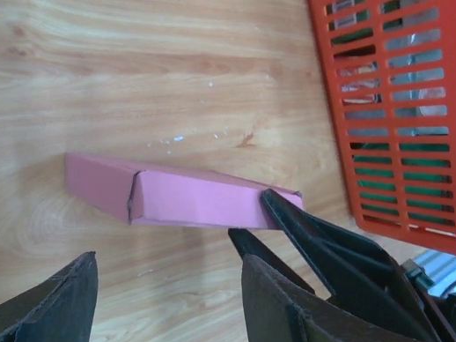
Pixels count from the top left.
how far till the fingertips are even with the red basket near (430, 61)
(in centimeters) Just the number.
20.5
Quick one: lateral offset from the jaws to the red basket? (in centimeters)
20.7 to the right
